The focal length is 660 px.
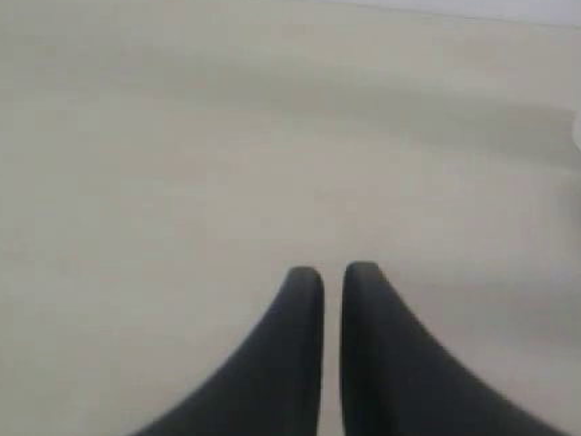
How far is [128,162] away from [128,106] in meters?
0.067

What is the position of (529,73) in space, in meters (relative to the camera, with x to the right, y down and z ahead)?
(0.197, -0.119, 0.527)

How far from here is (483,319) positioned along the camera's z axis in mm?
323

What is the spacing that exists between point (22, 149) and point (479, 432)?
402mm

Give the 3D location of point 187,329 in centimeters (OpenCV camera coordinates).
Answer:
(-4.7, 5.1, 31.4)

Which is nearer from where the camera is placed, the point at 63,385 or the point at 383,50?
the point at 63,385

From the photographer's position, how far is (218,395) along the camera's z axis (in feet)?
0.249

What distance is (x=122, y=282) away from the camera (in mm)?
335

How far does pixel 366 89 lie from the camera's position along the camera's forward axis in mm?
496

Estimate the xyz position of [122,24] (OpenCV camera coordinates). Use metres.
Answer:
(-0.142, -0.165, 0.563)

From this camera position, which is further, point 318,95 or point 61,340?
point 318,95

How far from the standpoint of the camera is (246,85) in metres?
0.493

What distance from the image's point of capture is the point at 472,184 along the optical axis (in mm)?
407

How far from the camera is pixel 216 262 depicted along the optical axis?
0.347 metres

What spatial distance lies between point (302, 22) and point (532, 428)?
1.823 feet

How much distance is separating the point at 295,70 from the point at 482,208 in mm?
200

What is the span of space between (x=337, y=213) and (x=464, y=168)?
0.099 meters

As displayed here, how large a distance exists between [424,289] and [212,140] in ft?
0.582

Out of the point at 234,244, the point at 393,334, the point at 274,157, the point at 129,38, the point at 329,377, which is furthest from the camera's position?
the point at 129,38

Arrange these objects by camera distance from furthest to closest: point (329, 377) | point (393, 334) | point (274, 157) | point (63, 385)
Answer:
point (274, 157), point (63, 385), point (329, 377), point (393, 334)

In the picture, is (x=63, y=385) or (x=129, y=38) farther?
(x=129, y=38)

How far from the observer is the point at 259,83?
496 mm

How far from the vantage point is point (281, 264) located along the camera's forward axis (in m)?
0.348
